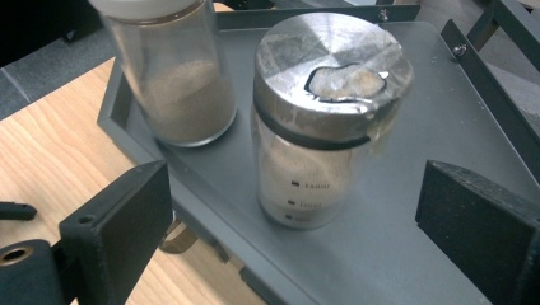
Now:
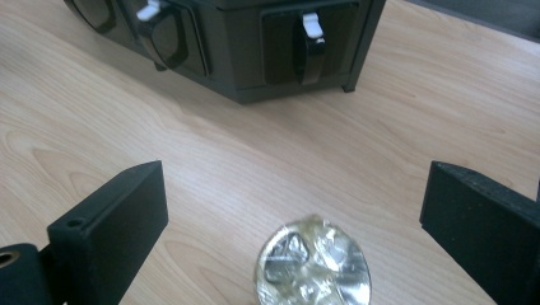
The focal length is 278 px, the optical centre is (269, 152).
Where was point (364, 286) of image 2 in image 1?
out of view
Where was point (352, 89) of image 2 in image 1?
out of view
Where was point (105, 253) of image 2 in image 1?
on the gripper
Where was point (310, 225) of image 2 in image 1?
out of view
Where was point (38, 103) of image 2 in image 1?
out of view
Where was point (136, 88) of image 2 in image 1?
out of view
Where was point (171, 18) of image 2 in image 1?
out of view
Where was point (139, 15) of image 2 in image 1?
out of view
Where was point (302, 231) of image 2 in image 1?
out of view
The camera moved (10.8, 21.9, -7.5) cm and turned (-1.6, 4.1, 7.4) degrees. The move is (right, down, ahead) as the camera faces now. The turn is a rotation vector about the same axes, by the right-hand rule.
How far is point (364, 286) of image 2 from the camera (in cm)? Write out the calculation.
Match in image 1: out of view, so can't triangulate
Depth by eye ≈ 12.4 cm
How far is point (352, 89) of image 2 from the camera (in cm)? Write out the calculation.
Match in image 1: out of view, so can't triangulate
Depth by eye ≈ 31.7 cm
